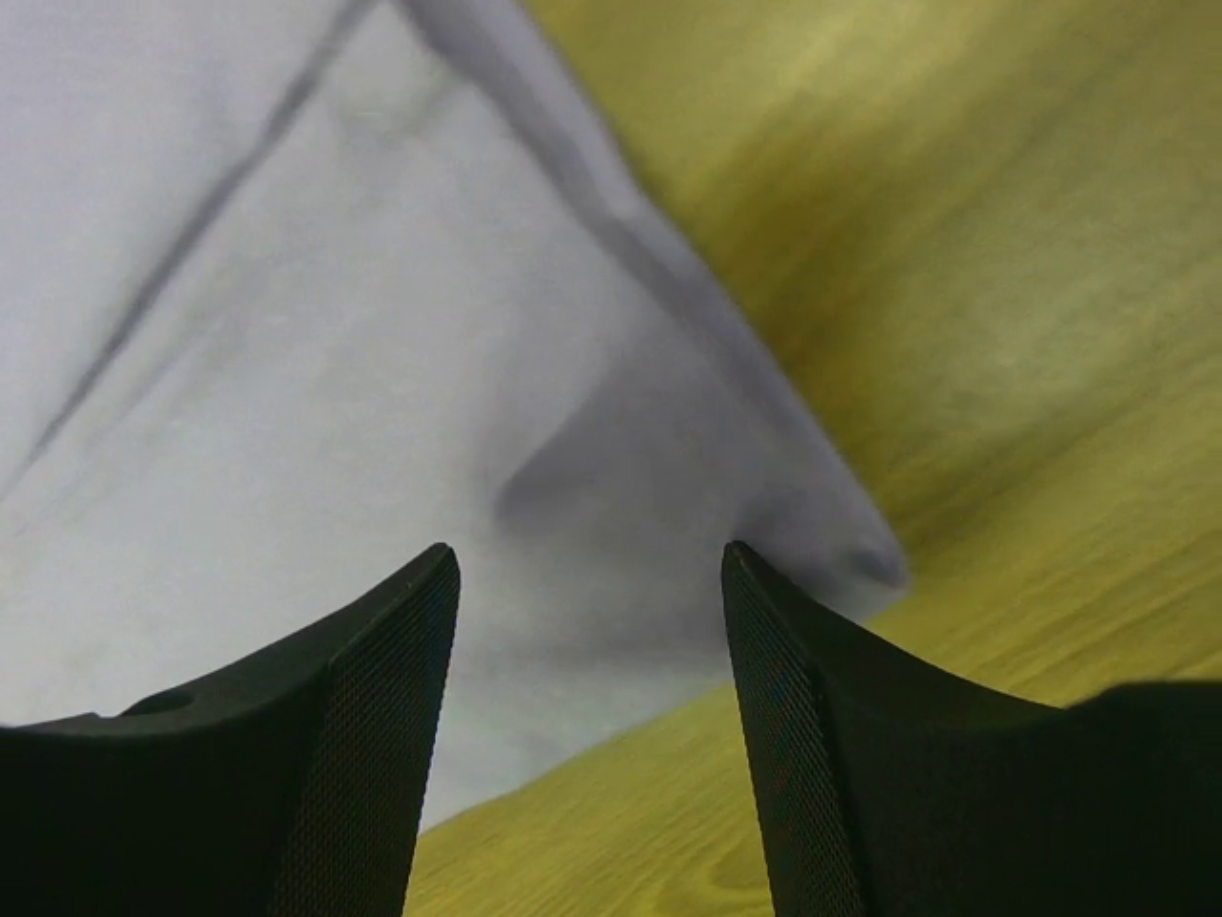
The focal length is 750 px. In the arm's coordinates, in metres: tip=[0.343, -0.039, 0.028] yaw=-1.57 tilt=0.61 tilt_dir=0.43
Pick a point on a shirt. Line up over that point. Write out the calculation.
Shirt: pixel (289, 383)
Where the gripper would land: (602, 538)
Error right in the image: about -0.071 m
Error up in the image: about 0.030 m
Image right, in the arm's axes = (cos(yaw), sin(yaw)) = (cos(-1.57), sin(-1.57)) = (0.001, -1.000)
Image up, in the arm's axes = (-sin(yaw), cos(yaw)) = (1.000, 0.001)
Move = error right * image right + error up * image up = -0.071 * (0.001, -1.000) + 0.030 * (1.000, 0.001) = (0.030, 0.071) m
Target = tip + move = (0.343, -0.039) + (0.030, 0.071) = (0.373, 0.032) m
Length of the move = sqrt(0.030^2 + 0.071^2) = 0.077 m
Already lined up (within 0.02 m)? 0.077 >= 0.02, so no
